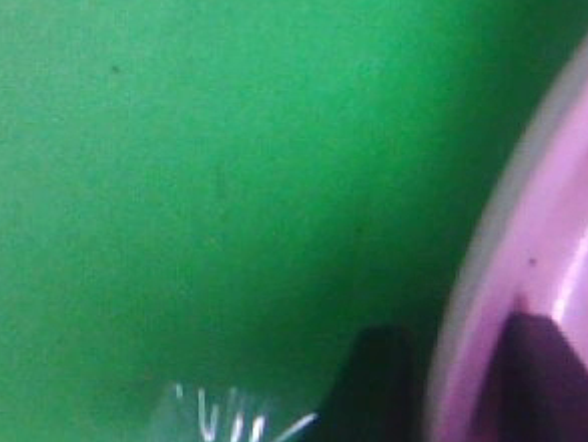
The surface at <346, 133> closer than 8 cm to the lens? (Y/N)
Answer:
N
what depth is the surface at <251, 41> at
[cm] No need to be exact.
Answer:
It's about 11 cm away.
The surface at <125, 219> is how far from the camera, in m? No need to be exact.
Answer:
Estimated at 0.12 m.
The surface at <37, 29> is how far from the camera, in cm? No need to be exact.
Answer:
The surface at <37, 29> sits about 11 cm away.
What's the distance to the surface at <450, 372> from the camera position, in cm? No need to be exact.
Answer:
That's 11 cm.
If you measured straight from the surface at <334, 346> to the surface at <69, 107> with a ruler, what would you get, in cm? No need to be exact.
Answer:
About 4 cm.
